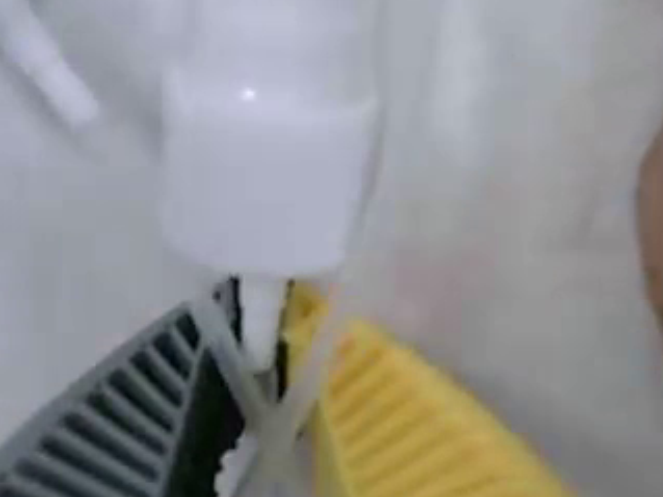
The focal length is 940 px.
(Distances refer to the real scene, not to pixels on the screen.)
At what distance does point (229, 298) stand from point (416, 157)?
30mm

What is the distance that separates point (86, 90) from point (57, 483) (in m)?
0.049

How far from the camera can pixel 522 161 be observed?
0.110 meters

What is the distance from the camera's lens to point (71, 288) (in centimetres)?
12.9

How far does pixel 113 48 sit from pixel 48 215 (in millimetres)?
25

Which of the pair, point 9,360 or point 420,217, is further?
point 9,360

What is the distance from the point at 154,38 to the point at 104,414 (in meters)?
0.045

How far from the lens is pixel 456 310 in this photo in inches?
4.70

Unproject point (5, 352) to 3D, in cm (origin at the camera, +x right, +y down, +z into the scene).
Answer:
(-4.7, 1.5, 13.6)

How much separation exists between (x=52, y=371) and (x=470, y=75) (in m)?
0.073

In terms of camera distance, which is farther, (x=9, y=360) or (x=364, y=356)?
(x=9, y=360)

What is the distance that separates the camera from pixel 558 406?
122 mm

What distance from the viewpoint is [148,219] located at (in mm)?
123

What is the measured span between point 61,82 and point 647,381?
0.082m

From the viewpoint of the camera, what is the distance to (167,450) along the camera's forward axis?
0.327ft

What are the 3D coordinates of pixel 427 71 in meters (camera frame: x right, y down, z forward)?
(0.011, -0.021, 0.109)

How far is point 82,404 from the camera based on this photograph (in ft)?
0.335

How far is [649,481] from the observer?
124mm

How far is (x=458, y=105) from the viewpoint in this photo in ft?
0.358

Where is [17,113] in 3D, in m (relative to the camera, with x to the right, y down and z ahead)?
(-0.041, -0.017, 0.120)
